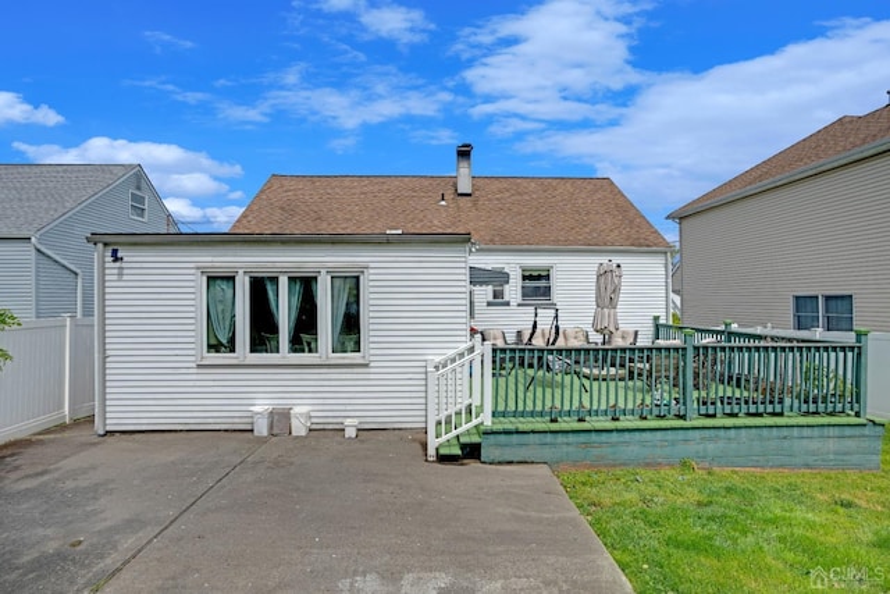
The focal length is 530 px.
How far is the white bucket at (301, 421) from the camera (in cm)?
721.1
